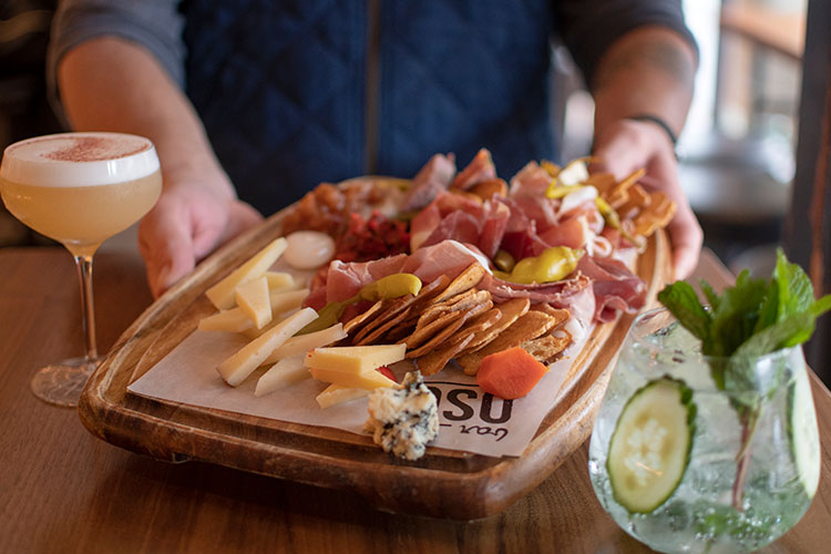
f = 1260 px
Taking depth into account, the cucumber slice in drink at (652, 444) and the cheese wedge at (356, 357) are 17.3 cm apart.
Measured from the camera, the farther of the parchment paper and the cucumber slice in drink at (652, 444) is the parchment paper.
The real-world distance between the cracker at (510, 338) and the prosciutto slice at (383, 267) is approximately 10.1 cm.
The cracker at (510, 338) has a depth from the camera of 70.4 cm.
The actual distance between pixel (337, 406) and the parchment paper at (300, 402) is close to 2.1 cm.
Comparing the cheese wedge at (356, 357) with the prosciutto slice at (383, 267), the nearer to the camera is the cheese wedge.
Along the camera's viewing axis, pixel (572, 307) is 75.1 cm out.
